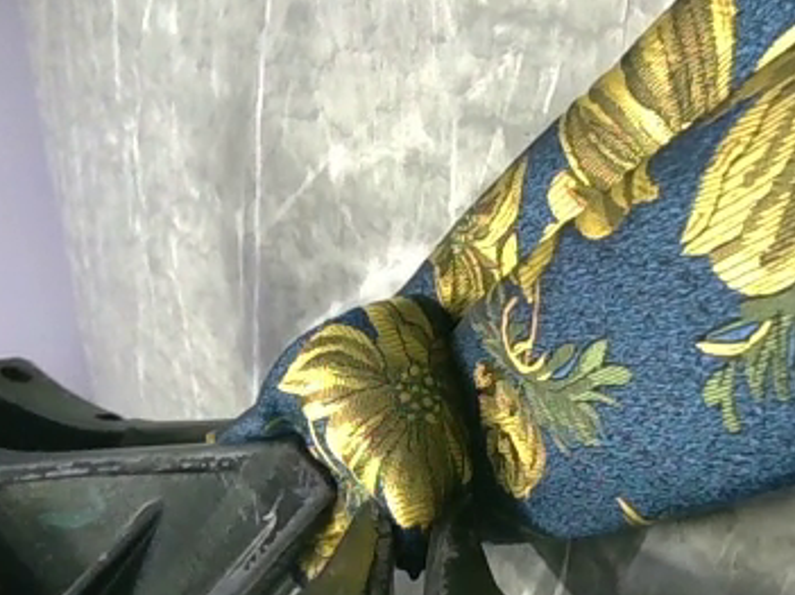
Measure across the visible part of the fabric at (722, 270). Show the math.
Actual size ≈ 4.8 cm
Opposite edges: (654, 21), (782, 485)
Apparent size = √((782 - 654)² + (485 - 21)²) = 481 px
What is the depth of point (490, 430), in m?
0.125
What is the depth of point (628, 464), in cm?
10.1
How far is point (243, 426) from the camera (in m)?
0.170
